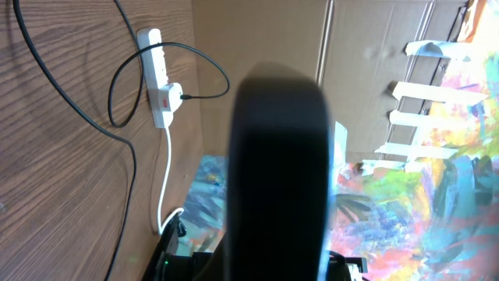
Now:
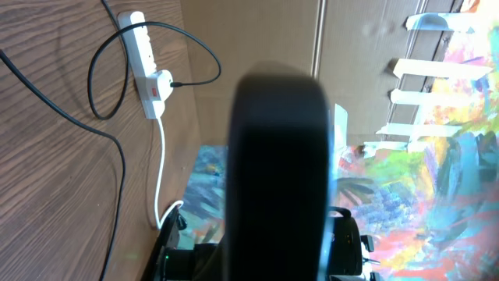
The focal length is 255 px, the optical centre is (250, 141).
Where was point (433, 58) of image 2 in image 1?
[431, 83]
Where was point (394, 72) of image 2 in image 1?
[393, 94]
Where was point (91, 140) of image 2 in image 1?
[107, 146]
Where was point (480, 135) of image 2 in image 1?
[476, 159]
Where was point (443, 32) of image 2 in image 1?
[440, 59]
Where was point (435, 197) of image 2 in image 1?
[431, 218]
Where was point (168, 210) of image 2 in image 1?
[169, 216]
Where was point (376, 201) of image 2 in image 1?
[372, 219]
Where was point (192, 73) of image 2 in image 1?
[199, 86]
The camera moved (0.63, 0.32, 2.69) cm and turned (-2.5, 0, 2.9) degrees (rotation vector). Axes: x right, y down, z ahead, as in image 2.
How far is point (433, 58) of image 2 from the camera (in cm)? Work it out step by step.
Same point in image 1: (431, 83)
Lens distortion: small
Corrected for the turn = (431, 83) rotated by (2.5, 0, -2.9) degrees = (430, 62)
Parallax in y = 62 - 58 = 4 px, too small to triangulate
Estimated depth ~ 85.1 cm
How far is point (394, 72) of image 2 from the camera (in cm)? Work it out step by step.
Same point in image 1: (393, 94)
Lens distortion: small
Corrected for the turn = (393, 94) rotated by (2.5, 0, -2.9) degrees = (392, 75)
Parallax in y = 75 - 72 = 3 px, too small to triangulate
Estimated depth ~ 87.6 cm
